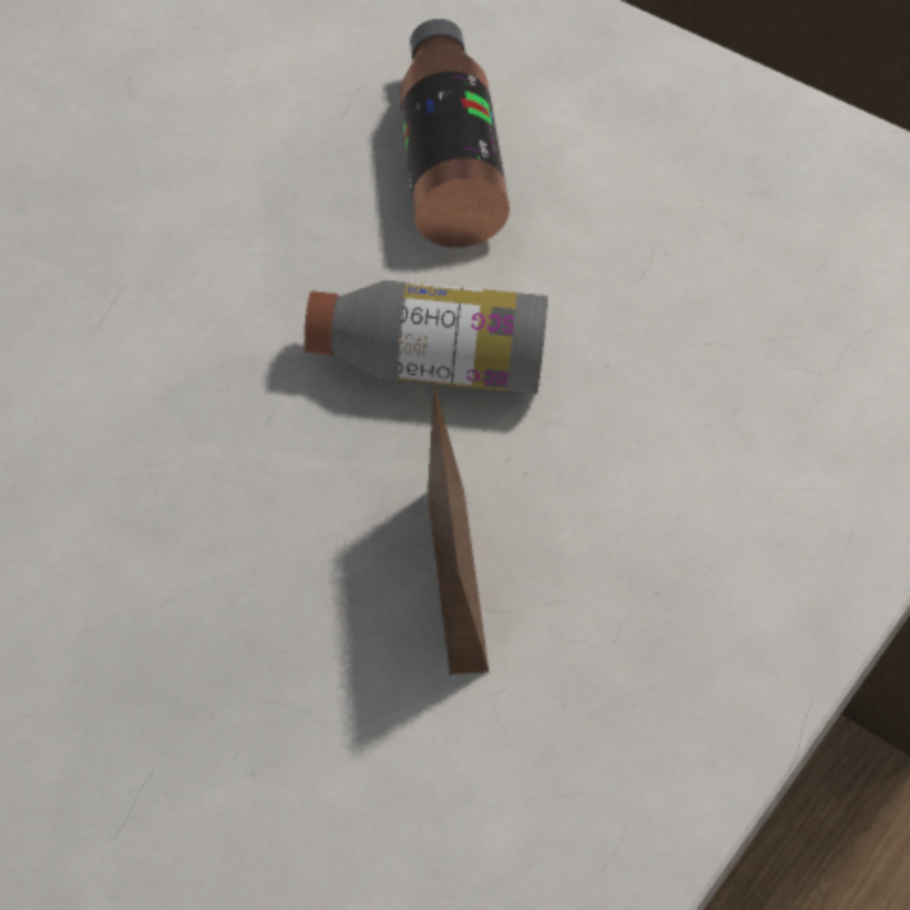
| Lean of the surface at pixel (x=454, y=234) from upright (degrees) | 0 |
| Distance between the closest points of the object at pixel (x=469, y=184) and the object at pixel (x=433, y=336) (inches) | 2.1 |
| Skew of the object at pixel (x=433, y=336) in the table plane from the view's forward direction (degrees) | 88 |
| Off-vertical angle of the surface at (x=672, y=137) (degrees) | 90 |
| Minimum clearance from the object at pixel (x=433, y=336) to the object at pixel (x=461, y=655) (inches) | 2.0 |
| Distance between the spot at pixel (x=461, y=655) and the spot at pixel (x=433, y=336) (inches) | 6.3 |
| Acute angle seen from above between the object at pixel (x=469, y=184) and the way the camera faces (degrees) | 9 |
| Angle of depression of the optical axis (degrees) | 52 |
